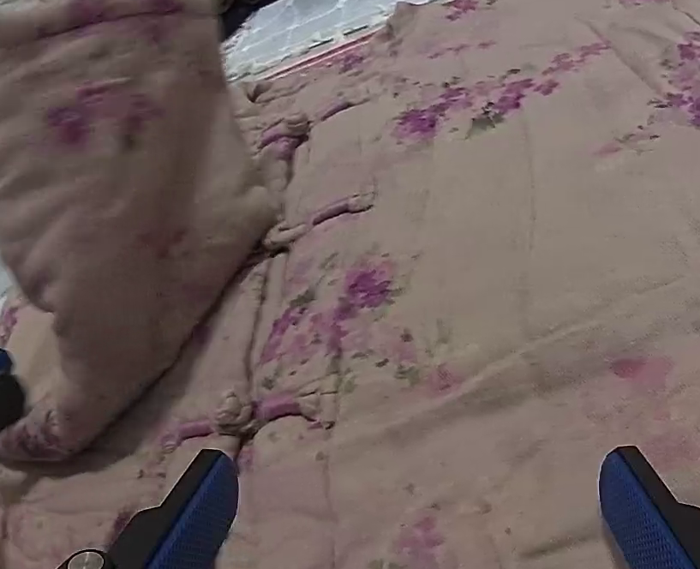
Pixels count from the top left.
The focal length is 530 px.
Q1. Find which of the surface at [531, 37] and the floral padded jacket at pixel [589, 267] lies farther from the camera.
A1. The surface at [531, 37]

